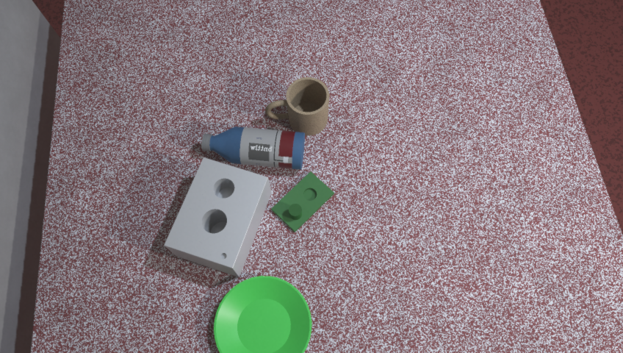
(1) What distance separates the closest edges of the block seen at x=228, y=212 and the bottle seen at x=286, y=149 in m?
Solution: 0.021 meters.
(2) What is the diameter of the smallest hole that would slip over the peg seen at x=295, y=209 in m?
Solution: 0.021 meters.
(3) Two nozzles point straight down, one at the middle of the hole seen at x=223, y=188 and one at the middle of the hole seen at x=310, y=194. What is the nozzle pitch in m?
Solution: 0.136 meters.
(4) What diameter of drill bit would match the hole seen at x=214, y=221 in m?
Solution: 0.039 meters.
